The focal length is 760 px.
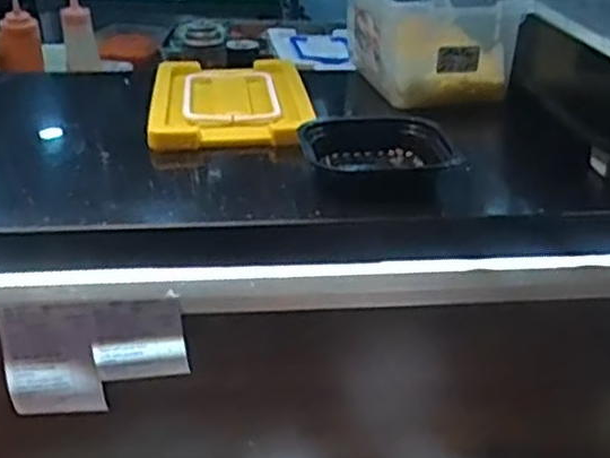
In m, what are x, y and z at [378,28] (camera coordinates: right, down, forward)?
(0.086, -0.230, 0.878)

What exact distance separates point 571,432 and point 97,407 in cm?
49.6

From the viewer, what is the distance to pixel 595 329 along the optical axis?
756mm

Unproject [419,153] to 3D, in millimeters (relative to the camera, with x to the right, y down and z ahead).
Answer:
(110, -73, 728)

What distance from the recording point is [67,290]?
2.107 feet

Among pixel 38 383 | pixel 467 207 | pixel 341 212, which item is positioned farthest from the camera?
pixel 467 207

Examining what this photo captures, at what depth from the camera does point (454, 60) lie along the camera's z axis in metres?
0.82

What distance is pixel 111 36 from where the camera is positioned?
1.60m

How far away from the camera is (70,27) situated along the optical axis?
4.022 feet

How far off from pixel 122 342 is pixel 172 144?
19.9 cm

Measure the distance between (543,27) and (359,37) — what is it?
0.780 feet

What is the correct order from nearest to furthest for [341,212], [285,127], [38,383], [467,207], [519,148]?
[341,212], [38,383], [285,127], [519,148], [467,207]

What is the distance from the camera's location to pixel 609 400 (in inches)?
30.60

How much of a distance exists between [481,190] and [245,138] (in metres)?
0.40

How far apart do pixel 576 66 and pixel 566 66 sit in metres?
0.01

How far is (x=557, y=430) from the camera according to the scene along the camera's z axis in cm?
81.7

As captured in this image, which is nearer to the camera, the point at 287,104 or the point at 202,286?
the point at 202,286

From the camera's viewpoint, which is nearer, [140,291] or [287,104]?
[140,291]

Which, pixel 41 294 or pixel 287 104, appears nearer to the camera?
pixel 41 294

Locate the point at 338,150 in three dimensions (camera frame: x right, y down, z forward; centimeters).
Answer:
(3.1, -7.3, 71.0)

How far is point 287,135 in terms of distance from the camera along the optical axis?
2.466 feet

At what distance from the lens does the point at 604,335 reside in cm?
75.1

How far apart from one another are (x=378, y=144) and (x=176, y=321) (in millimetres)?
248
